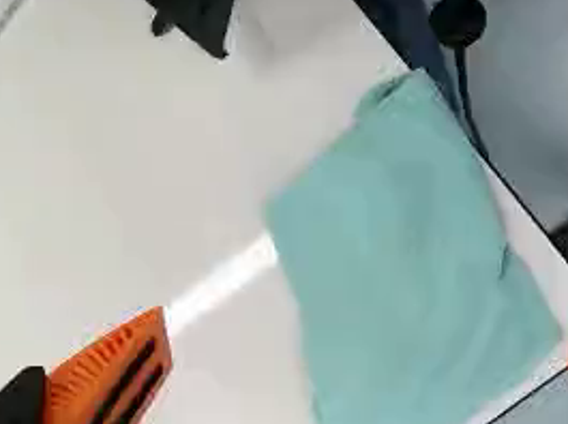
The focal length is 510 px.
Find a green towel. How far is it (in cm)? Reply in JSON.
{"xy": [425, 320], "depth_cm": 36.3}
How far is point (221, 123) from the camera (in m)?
0.432
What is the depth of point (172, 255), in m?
0.427
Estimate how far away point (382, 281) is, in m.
0.369
